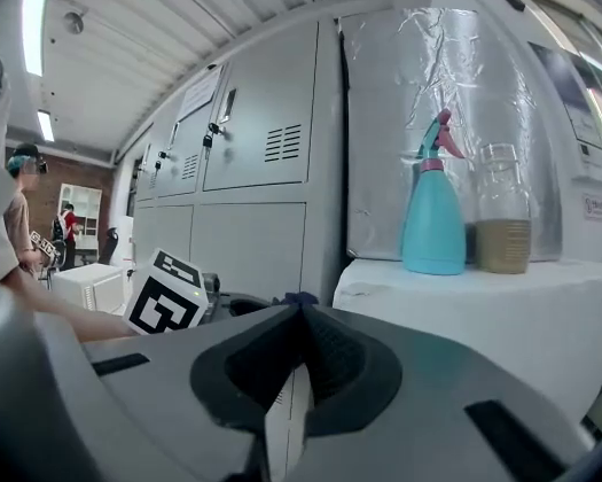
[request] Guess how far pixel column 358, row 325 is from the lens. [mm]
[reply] 82 millimetres.
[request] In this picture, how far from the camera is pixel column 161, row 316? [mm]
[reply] 124 millimetres.
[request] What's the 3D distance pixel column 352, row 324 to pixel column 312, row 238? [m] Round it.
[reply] 0.16 metres.
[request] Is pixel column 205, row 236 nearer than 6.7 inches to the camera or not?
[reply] Nope.
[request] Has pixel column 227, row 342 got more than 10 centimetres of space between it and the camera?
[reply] Nope.
